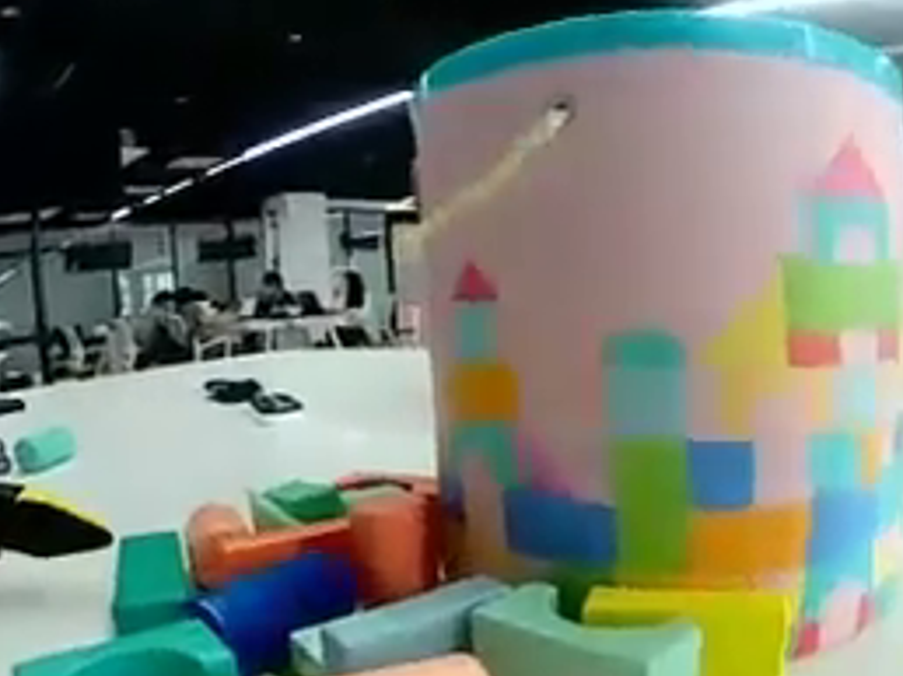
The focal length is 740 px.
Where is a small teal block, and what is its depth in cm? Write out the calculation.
Location: (414, 628)
Edge pixels: (322, 660), (475, 610)
Size in pixels = √((475 − 322)² + (660 − 610)²) = 161 px
Real size ≈ 4.6 cm
Distance = focal length × real size ÷ size in pixels = 740 × 4.6 ÷ 161 = 21.1 cm
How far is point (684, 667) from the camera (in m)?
0.176
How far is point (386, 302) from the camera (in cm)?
582.8
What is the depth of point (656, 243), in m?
0.189
